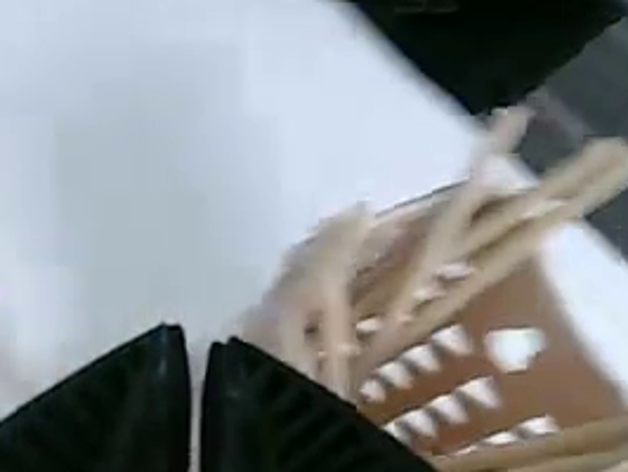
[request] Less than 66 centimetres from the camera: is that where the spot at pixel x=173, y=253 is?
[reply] yes
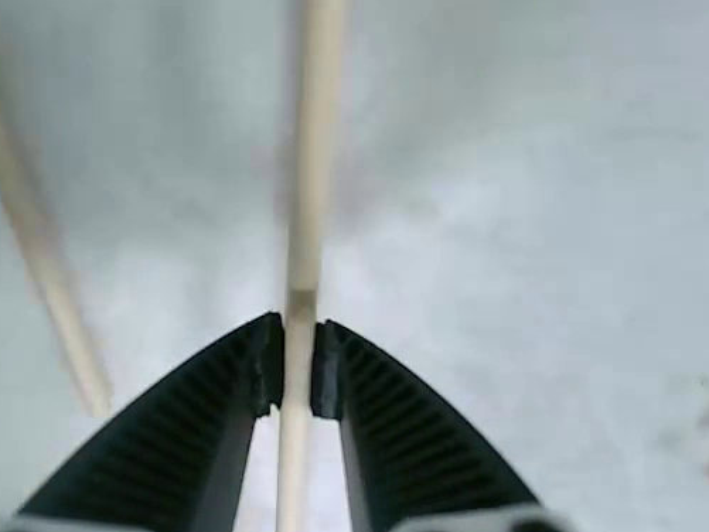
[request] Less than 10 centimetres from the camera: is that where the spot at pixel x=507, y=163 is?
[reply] no
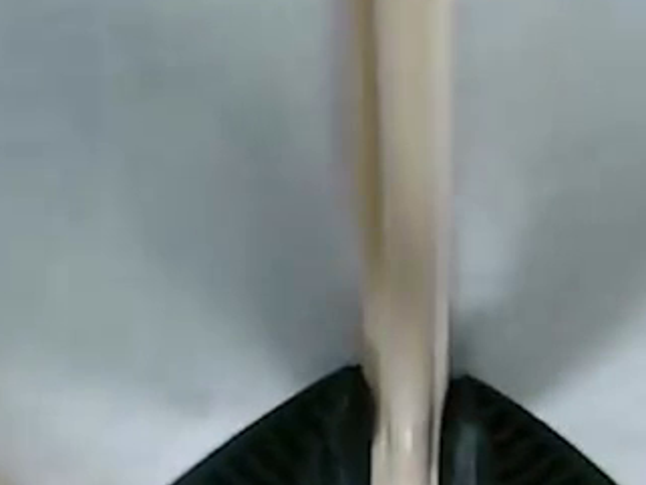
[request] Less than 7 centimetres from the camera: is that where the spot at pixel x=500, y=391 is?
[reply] no
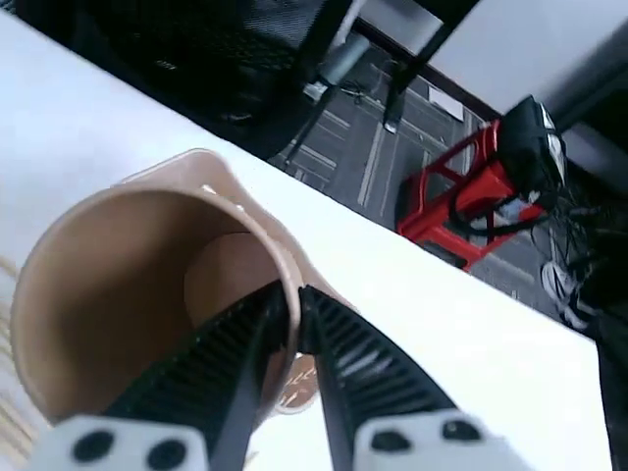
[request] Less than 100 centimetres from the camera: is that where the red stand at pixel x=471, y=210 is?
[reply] no
